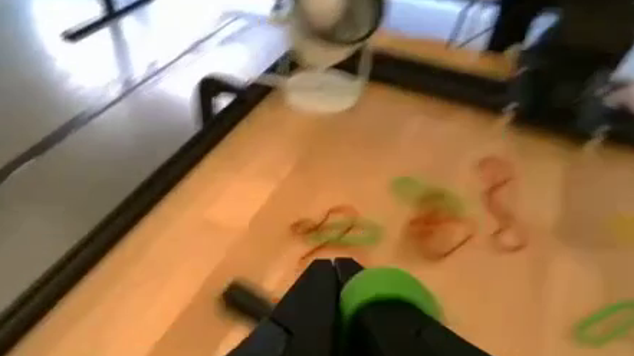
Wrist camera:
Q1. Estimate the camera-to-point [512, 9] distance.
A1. That's 34.8in.

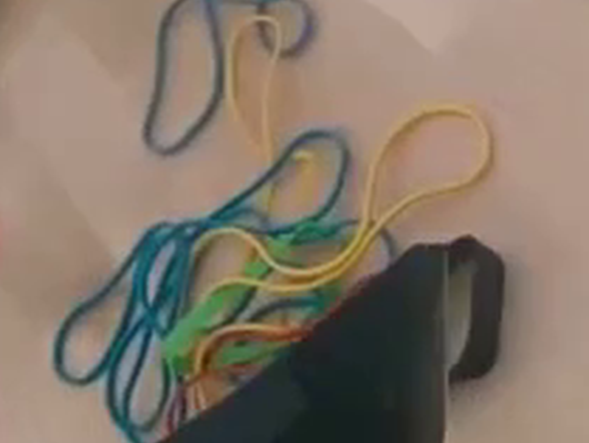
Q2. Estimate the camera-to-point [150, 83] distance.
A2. That's 15.6in.

